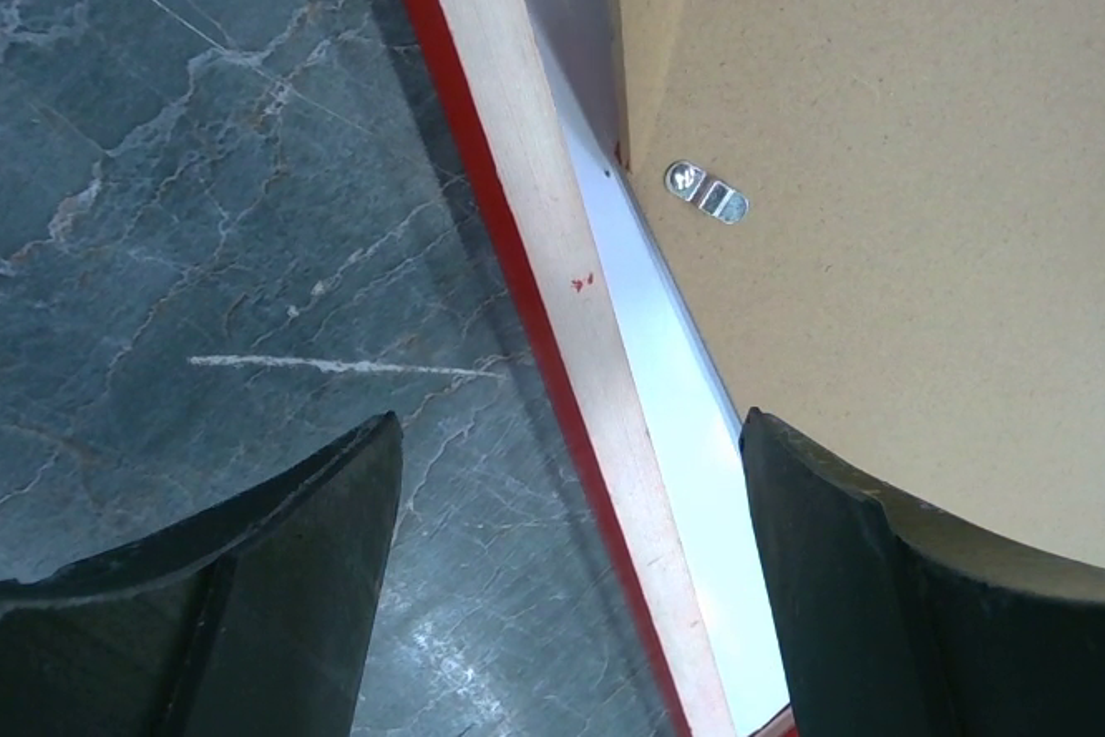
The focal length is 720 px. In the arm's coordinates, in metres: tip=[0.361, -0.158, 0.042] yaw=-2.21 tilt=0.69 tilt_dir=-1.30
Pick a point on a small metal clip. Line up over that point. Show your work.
Small metal clip: pixel (696, 188)
Where the gripper would land: (511, 373)
Error right in the picture ≈ 0.048 m
Error up in the picture ≈ 0.042 m
Picture right, in the arm's axes = (cos(yaw), sin(yaw)) = (cos(-2.21), sin(-2.21)) = (-0.597, -0.803)
Picture up, in the arm's axes = (-sin(yaw), cos(yaw)) = (0.803, -0.597)
Move = error right · picture right + error up · picture up = 0.048 · (-0.597, -0.803) + 0.042 · (0.803, -0.597) = (0.005, -0.064) m
New position = tip + move = (0.361, -0.158) + (0.005, -0.064) = (0.366, -0.222) m
Distance to move = √(0.005² + (-0.064)²) = 0.064 m
Lined up to begin with (within 0.02 m)? 0.064 ≥ 0.02, so no
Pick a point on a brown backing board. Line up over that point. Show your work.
Brown backing board: pixel (978, 110)
Where the gripper would land: (511, 373)
Error right in the picture ≈ 0.145 m
Error up in the picture ≈ 0.059 m
Picture right, in the arm's axes = (cos(yaw), sin(yaw)) = (cos(-2.21), sin(-2.21)) = (-0.597, -0.803)
Picture up, in the arm's axes = (-sin(yaw), cos(yaw)) = (0.803, -0.597)
Move = error right · picture right + error up · picture up = 0.145 · (-0.597, -0.803) + 0.059 · (0.803, -0.597) = (-0.039, -0.152) m
New position = tip + move = (0.361, -0.158) + (-0.039, -0.152) = (0.322, -0.310) m
Distance to move = √((-0.039)² + (-0.152)²) = 0.157 m
Lined up to begin with (within 0.02 m)? 0.157 ≥ 0.02, so no
